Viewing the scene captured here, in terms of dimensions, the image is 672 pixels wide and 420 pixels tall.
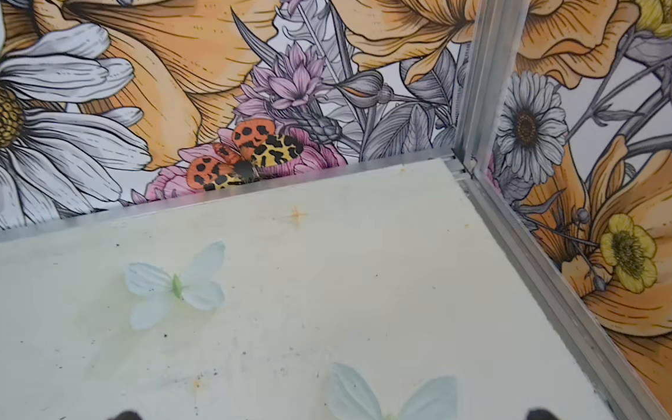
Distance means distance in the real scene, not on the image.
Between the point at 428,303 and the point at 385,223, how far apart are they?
0.100 meters

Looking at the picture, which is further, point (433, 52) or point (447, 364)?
point (433, 52)

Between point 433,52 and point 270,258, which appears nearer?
point 270,258

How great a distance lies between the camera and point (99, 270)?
0.404 m

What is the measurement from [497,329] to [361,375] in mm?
126

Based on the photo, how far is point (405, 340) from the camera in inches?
13.49

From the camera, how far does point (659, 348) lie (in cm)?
33.6

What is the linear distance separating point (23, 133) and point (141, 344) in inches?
10.40

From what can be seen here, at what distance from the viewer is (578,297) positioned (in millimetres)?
415

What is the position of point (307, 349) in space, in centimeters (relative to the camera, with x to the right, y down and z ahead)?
(-2.4, 11.2, 34.1)

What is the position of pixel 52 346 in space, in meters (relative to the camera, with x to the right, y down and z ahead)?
(-0.253, 0.114, 0.352)

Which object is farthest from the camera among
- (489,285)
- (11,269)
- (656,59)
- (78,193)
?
(78,193)

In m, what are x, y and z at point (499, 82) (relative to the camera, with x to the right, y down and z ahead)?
(0.196, -0.142, 0.468)

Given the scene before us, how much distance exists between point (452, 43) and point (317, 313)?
1.101ft

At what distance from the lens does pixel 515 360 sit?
329 mm

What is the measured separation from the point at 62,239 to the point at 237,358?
25.5cm

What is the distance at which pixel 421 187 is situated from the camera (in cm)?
46.5

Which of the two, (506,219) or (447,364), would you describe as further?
(506,219)

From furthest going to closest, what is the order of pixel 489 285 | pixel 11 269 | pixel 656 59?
pixel 11 269
pixel 489 285
pixel 656 59

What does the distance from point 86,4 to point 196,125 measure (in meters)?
0.152

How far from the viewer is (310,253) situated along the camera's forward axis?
408 mm

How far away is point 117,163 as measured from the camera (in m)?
0.478

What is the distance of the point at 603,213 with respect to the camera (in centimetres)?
36.5
